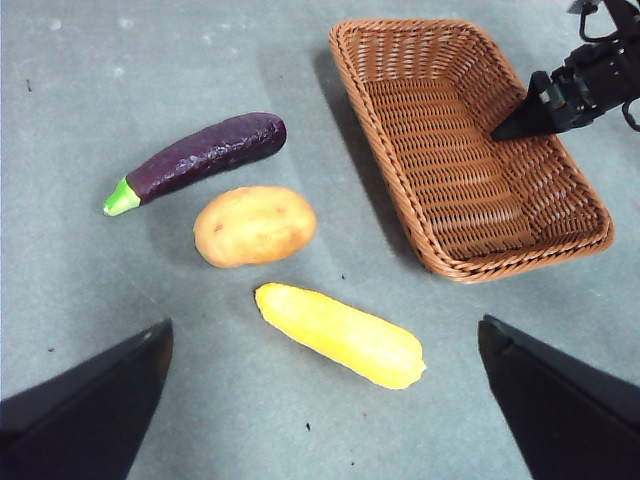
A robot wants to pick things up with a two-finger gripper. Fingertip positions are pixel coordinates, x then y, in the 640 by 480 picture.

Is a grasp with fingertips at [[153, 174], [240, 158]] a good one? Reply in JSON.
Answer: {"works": false, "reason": "too_narrow"}

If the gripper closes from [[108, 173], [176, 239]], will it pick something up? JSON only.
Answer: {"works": false, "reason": "off_balance"}

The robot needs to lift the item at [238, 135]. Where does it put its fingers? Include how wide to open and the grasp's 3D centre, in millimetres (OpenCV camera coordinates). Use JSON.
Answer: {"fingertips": [[174, 136], [223, 196]], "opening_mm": 77, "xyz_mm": [-115, -66, 404]}

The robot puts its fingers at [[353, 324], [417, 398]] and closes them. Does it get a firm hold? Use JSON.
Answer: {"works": false, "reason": "finger_hits_object"}

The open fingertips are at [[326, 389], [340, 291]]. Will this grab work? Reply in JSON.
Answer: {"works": true}

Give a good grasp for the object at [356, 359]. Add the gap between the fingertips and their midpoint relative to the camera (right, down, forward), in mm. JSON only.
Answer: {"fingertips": [[319, 384], [354, 299]], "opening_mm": 75, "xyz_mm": [8, 76, 349]}

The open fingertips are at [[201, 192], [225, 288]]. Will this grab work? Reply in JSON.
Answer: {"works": true}

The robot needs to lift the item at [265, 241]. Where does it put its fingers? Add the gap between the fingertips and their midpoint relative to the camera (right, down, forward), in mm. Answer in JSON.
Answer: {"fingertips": [[275, 184], [298, 276]], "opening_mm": 89, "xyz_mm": [-34, -10, 373]}

